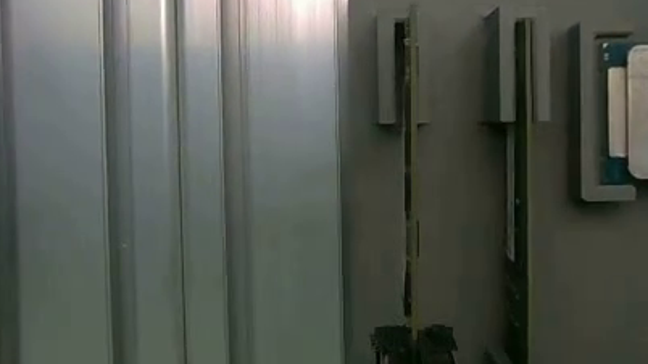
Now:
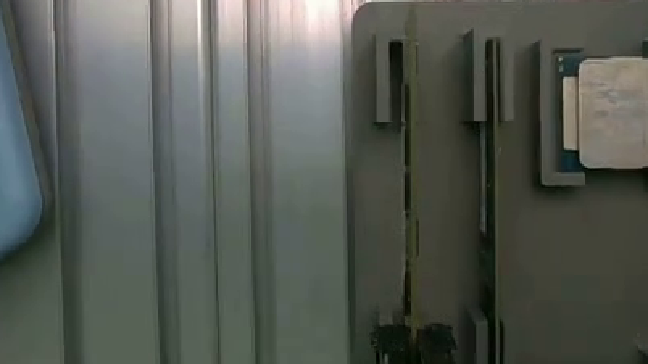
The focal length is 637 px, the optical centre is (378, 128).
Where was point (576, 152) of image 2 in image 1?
[624, 159]
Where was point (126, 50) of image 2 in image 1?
[73, 36]
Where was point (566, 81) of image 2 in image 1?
[612, 72]
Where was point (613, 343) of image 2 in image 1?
out of view
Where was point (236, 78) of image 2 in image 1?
[207, 69]
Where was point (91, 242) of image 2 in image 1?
[31, 269]
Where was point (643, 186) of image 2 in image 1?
out of view
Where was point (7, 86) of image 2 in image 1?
out of view
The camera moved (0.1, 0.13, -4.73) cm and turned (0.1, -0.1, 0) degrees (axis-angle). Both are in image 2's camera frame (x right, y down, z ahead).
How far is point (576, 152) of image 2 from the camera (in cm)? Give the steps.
Same point in image 1: (624, 159)
Lens distortion: small
Corrected for the turn = (624, 159) rotated by (-0.1, 0.1, 0) degrees = (625, 160)
Shift in x = 625 - 576 = 49 px
Pixels from centre = 625 - 378 = 247 px
Depth = (focal length · move right - pixels from centre · move ahead) / shift = (637 · 0.1 - 247 · (-4.73)) / 49 = (63.7 - (-1168.31)) / 49 = 1232.01 / 49 = 25.1 cm
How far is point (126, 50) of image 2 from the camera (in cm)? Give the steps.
Same point in image 1: (73, 36)
Lens distortion: small
Corrected for the turn = (73, 36) rotated by (-0.1, 0.1, 0) degrees = (74, 37)
Shift in x = 74 - 126 = -52 px
Pixels from centre = 74 - 378 = -304 px
Depth = (focal length · move right - pixels from centre · move ahead) / shift = (637 · 0.1 - (-304) · (-4.73)) / (-52) = (63.7 - 1437.92) / (-52) = -1374.22 / (-52) = 26.4 cm
